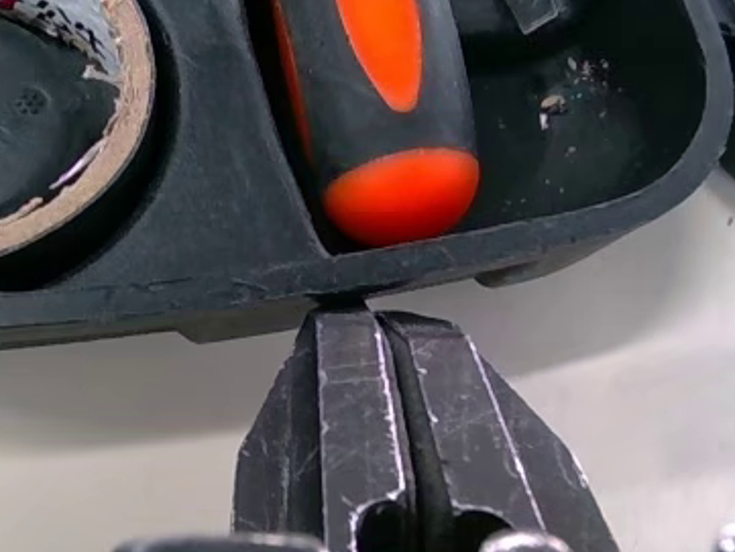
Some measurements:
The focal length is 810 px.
Tell me the distance between the screwdriver at <357, 45> and point <609, 345>. Report lengths in centimetres. Tell me briefly. Straight-line distance, the screwdriver at <357, 45> to point <609, 345>: 6.4 centimetres.
Estimate depth: the screwdriver at <357, 45>. Report lengths in centimetres. Use a full sentence. Measured from the camera, the screwdriver at <357, 45> is 11.6 centimetres away.
Report the depth value at point <609, 345>. Report lengths in centimetres. Use a full sentence. Along the camera's viewing axis, point <609, 345> is 13.5 centimetres out.
How far back from the lens is point <106, 88> in centimetres? Use a full sentence. Seen from the camera, point <106, 88> lies at a depth of 11.9 centimetres.
Is point <414, 498> out past 5 centimetres from the camera? Yes or no? Yes.
How much distance separates the camera from point <108, 522> in centimetres? Use a full sentence. Point <108, 522> is at a depth of 11.1 centimetres.
From where this photo was taken, how far away is point <214, 62> in centimetres? Use a full sentence. Measured from the camera, point <214, 62> is 11.7 centimetres away.
Is point <172, 149> at less than 30 centimetres from the camera? Yes or no? Yes.
